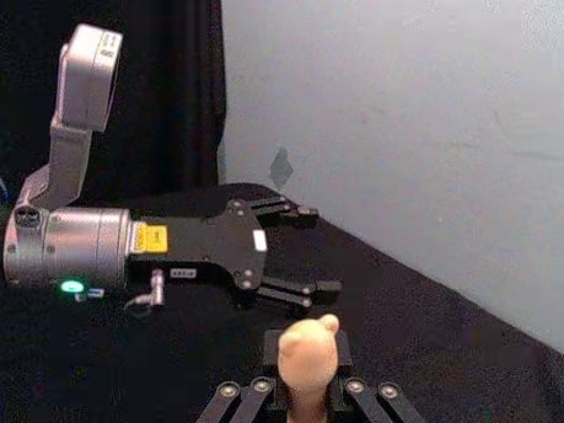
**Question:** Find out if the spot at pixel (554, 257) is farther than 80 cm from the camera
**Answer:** Nope.

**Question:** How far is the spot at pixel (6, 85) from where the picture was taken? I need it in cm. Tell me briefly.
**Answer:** Roughly 80.5 cm.

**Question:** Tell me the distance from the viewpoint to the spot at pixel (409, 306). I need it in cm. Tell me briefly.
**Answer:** 53.3 cm from the camera.

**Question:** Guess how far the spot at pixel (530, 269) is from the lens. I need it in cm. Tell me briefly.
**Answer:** Estimated at 48.9 cm.

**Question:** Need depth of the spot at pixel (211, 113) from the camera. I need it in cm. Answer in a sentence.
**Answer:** The camera is 96.0 cm from the spot at pixel (211, 113).

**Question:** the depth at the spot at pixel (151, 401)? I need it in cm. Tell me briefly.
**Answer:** Roughly 39.1 cm from the viewpoint.

